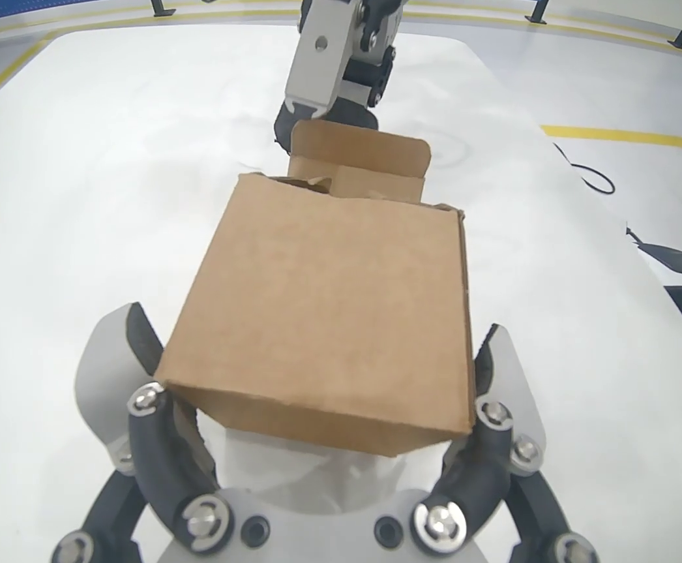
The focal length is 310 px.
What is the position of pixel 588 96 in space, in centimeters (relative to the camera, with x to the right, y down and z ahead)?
(141.3, -105.6, 182.9)

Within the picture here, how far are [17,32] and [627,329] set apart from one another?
400.5 cm

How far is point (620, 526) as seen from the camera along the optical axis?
127 millimetres

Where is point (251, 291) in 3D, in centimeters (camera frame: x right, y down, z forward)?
(-2.6, 0.3, 9.0)

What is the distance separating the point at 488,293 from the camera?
8.09 inches

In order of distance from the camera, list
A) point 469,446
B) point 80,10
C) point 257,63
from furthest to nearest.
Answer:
1. point 80,10
2. point 257,63
3. point 469,446

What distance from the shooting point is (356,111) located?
0.644ft

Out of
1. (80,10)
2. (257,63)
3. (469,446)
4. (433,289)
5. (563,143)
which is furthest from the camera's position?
(80,10)

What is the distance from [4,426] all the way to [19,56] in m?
3.17

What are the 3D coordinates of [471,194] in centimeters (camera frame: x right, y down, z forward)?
(10.7, -7.2, 26.8)

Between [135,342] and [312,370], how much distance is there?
0.168ft

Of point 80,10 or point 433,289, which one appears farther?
point 80,10

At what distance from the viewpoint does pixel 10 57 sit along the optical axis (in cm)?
194.5

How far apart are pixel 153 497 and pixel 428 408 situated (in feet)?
0.21

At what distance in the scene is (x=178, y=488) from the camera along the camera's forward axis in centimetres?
5.8

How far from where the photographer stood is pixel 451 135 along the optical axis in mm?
322

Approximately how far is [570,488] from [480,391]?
10.5 cm

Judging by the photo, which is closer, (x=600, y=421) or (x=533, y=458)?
(x=533, y=458)

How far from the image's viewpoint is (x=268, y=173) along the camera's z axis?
0.26 metres

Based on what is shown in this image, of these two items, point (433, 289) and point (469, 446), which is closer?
point (469, 446)

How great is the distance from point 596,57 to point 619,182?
158.4cm

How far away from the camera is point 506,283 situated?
21.2 centimetres

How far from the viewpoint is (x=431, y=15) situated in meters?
2.52
